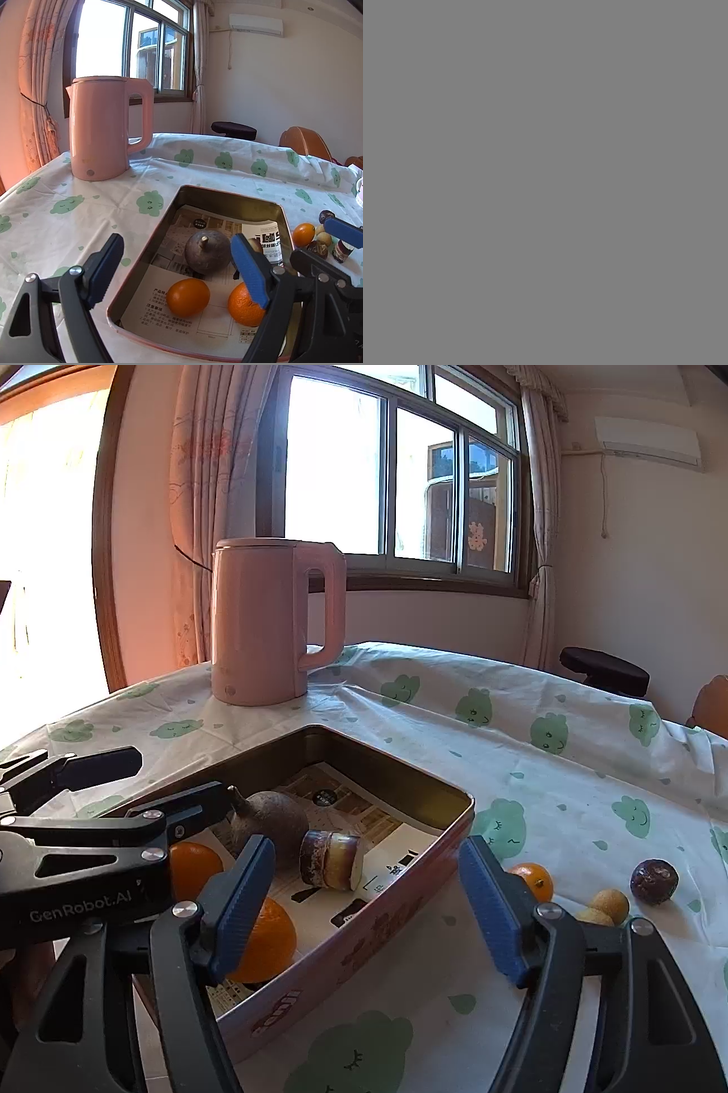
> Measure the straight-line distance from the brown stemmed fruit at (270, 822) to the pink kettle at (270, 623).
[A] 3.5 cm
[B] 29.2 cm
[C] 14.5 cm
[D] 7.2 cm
B
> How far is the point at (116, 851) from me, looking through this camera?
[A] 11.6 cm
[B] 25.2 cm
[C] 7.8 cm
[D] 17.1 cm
C
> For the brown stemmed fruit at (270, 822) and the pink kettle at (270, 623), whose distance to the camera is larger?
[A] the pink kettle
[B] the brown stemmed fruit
A
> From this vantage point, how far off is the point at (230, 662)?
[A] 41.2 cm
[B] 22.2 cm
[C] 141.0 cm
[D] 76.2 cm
A
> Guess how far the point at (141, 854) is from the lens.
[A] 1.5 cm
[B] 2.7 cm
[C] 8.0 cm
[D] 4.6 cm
C
